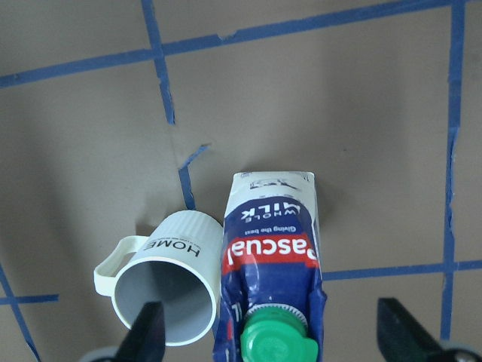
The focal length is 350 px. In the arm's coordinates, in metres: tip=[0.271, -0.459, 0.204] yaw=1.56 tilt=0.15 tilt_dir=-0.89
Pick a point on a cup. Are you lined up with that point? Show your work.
Cup: at (173, 260)
Going straight down, the gripper lands at: (272, 255)
Gap right in the picture ≈ -0.082 m
Gap up in the picture ≈ -0.031 m
Picture right, in the arm's axes = (cos(yaw), sin(yaw)) = (cos(1.56), sin(1.56)) = (0.011, 1.000)
Picture up, in the arm's axes = (-sin(yaw), cos(yaw)) = (-1.000, 0.011)
Move = gap right · picture right + gap up · picture up = -0.082 · (0.011, 1.000) + (-0.031) · (-1.000, 0.011) = (0.030, -0.082) m
Target = tip + move = (0.271, -0.459) + (0.030, -0.082) = (0.301, -0.541) m
Length of the move = √(0.030² + (-0.082)²) = 0.087 m
Lined up (within 0.02 m)? 0.087 ≥ 0.02, so no
